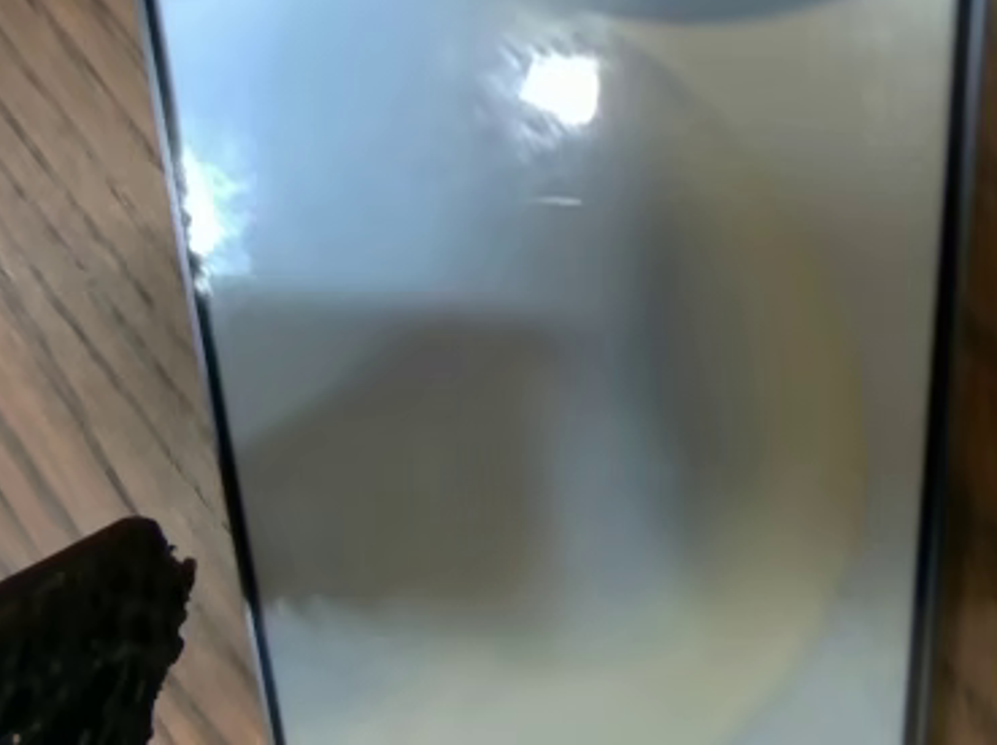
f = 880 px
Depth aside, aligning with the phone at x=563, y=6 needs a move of 0.3 centimetres left and 5.8 centimetres up.
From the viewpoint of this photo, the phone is 7.7 centimetres away.
